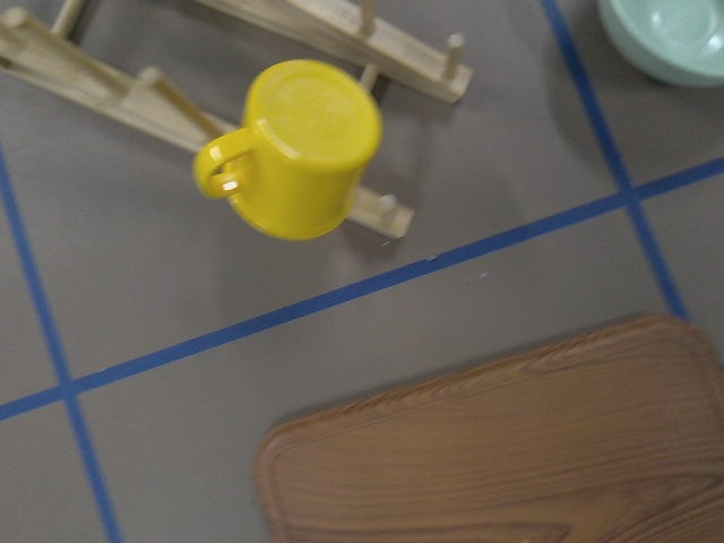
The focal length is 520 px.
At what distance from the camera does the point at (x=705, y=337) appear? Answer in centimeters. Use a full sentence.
The distance between the lens and the point at (x=705, y=337) is 33.9 centimeters.

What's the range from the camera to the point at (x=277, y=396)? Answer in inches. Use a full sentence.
In camera coordinates, the point at (x=277, y=396) has a depth of 13.9 inches.

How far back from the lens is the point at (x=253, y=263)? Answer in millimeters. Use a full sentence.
In camera coordinates, the point at (x=253, y=263) has a depth of 360 millimeters.

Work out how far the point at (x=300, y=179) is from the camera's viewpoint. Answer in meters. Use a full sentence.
The camera sees the point at (x=300, y=179) at a depth of 0.248 meters.

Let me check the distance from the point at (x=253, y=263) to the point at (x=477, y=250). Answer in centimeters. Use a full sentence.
From the point at (x=253, y=263) to the point at (x=477, y=250) it is 15.2 centimeters.

